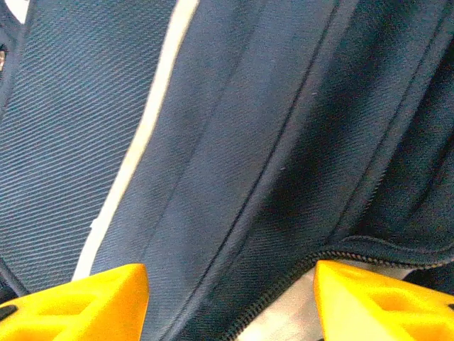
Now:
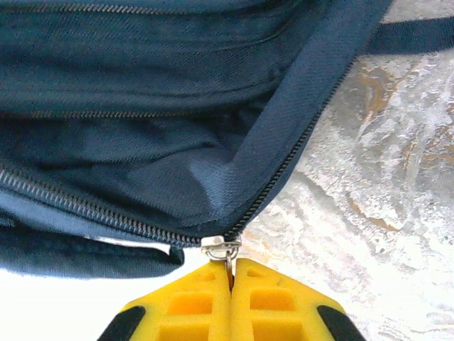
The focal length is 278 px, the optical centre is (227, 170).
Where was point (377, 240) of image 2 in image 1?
out of view
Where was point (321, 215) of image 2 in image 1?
out of view
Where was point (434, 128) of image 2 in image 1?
out of view
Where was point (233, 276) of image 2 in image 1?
on the gripper
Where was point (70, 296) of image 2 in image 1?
out of view
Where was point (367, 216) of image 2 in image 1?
out of view
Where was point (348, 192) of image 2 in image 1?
out of view
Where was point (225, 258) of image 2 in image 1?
moved
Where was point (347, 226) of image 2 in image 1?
out of view
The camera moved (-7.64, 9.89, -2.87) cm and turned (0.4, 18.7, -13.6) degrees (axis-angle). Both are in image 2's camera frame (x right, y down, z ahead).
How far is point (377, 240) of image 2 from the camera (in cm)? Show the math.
Match in image 1: out of view, so can't triangulate
Estimated depth ≈ 17.8 cm
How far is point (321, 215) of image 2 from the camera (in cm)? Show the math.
Match in image 1: out of view, so can't triangulate
Estimated depth ≈ 18.5 cm
